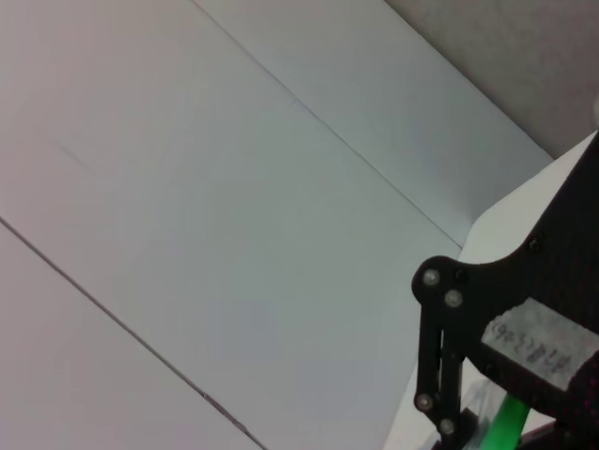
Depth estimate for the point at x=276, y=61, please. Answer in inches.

26.7in

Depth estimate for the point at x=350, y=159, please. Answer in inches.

26.4in

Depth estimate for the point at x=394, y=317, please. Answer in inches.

23.3in

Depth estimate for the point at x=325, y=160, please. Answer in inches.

25.5in

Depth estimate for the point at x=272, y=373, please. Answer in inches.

19.4in

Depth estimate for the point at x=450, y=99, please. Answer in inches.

33.2in

